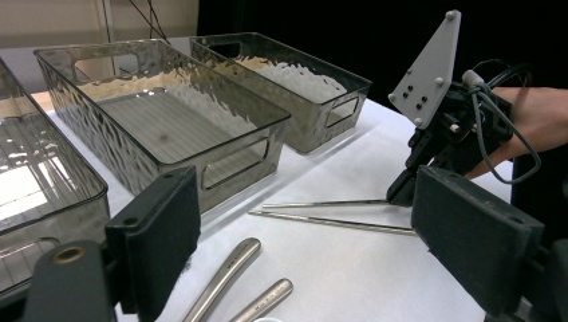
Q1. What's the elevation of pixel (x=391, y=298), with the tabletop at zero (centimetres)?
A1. 0.0

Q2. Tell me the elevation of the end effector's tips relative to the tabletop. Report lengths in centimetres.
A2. 14.7

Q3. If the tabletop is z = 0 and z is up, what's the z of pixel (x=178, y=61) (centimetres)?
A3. 7.0

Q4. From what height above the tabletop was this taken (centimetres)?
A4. 21.6

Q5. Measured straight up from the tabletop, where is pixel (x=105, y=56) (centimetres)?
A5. 6.9

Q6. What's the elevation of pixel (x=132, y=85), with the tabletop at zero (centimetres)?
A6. 2.2

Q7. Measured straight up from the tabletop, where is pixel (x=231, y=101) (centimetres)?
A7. 5.6

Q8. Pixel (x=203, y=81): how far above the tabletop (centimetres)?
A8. 6.1

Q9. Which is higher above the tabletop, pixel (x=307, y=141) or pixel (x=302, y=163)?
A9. pixel (x=307, y=141)

